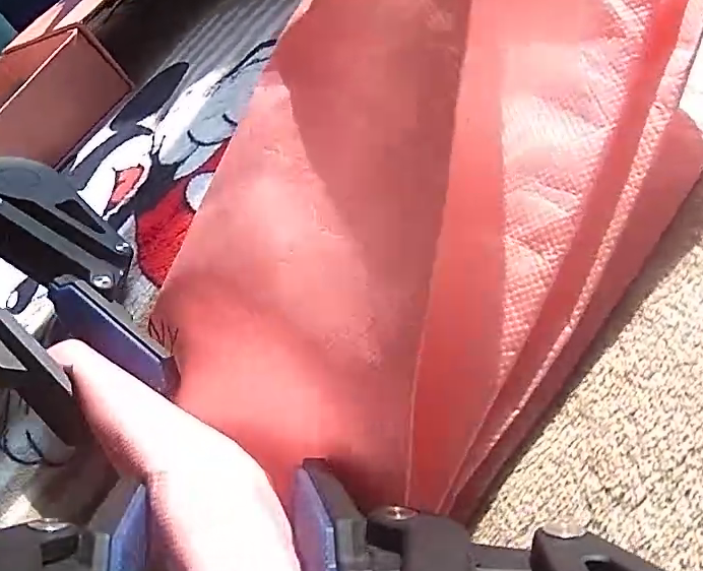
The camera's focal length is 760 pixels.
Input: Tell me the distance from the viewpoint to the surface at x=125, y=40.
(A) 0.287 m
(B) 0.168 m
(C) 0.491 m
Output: C
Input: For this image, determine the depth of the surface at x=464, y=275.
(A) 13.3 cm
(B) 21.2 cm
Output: A
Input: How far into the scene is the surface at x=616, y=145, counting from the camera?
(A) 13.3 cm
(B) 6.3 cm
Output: A
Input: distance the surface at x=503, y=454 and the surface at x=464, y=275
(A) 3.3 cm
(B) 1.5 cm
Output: A
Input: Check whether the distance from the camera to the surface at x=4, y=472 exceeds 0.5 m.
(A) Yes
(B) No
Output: B
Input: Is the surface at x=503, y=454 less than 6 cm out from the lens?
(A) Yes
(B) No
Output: B
